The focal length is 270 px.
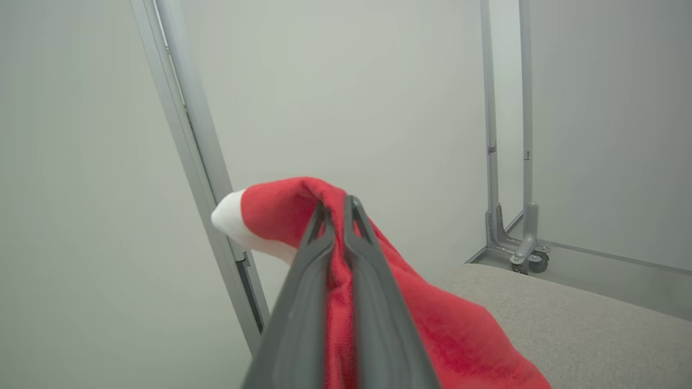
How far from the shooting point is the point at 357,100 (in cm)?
62.9

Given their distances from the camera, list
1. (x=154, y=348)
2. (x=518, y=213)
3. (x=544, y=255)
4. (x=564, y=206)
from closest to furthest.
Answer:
1. (x=154, y=348)
2. (x=564, y=206)
3. (x=544, y=255)
4. (x=518, y=213)

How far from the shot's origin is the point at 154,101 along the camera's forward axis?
0.409 meters

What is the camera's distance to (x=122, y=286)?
409 millimetres

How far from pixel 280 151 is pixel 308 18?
0.275 metres

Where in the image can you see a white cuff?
[229,219]

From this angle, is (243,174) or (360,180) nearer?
(243,174)

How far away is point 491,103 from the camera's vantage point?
92.0 cm

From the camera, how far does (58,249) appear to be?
35.7cm

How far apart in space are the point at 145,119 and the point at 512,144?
108.5cm

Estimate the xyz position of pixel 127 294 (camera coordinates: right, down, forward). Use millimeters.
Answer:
(-350, 172, 413)

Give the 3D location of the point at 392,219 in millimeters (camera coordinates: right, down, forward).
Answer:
(135, 92, 755)

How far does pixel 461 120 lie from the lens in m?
0.887

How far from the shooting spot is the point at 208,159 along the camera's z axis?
464mm

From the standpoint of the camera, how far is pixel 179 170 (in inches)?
17.21

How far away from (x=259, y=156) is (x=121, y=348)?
39.2 centimetres

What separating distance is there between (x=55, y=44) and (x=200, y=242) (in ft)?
1.149

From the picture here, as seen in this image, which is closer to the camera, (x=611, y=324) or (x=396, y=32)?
(x=611, y=324)
